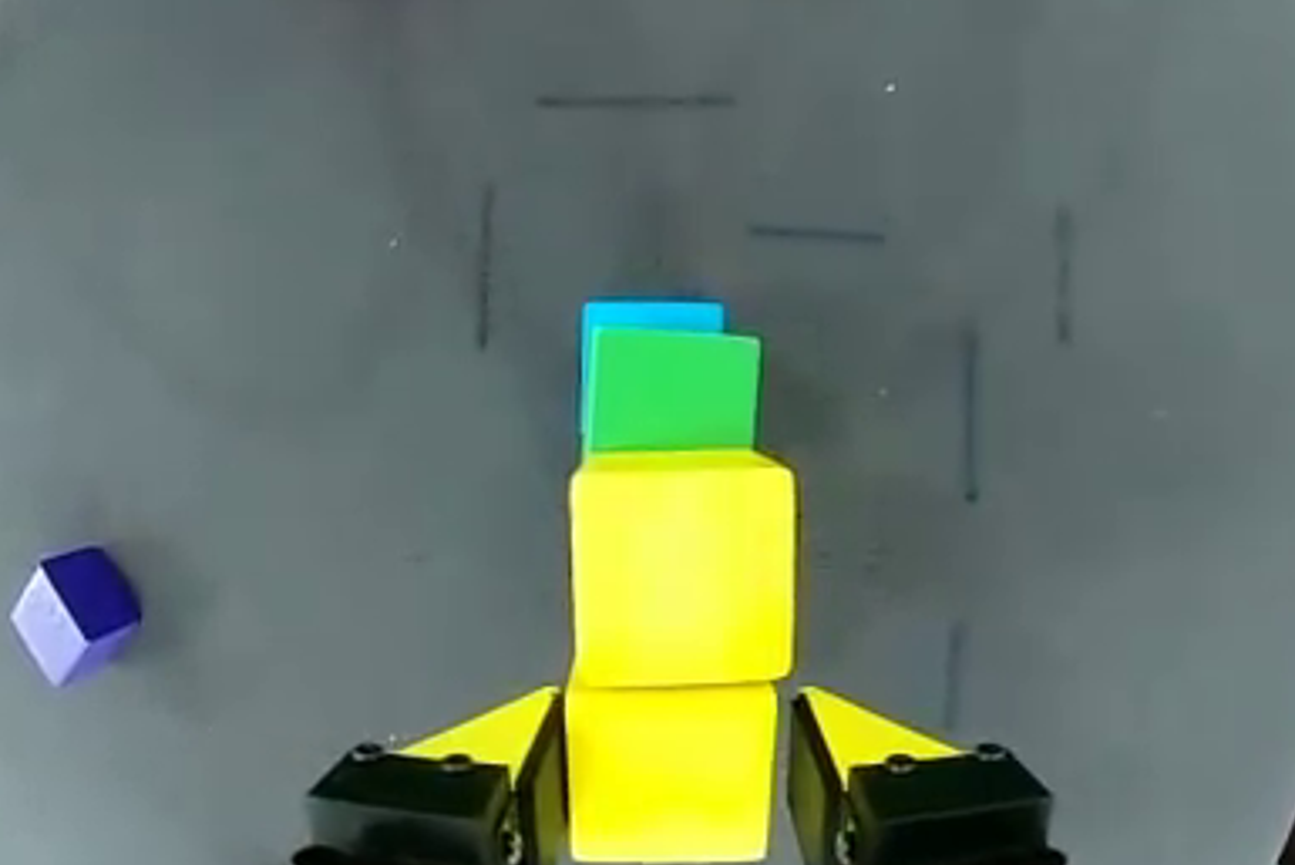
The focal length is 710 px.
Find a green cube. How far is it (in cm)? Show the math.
Location: (664, 388)
Edges: (586, 388), (758, 388)
Size in pixels = 758 - 586 = 172 px
Real size: about 2.9 cm
Distance = focal length * real size / size in pixels = 710 * 2.9 / 172 = 12.0 cm
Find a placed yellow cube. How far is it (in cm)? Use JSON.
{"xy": [671, 765], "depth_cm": 9.1}
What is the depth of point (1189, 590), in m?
0.190
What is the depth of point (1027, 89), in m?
0.177
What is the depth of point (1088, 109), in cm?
17.8
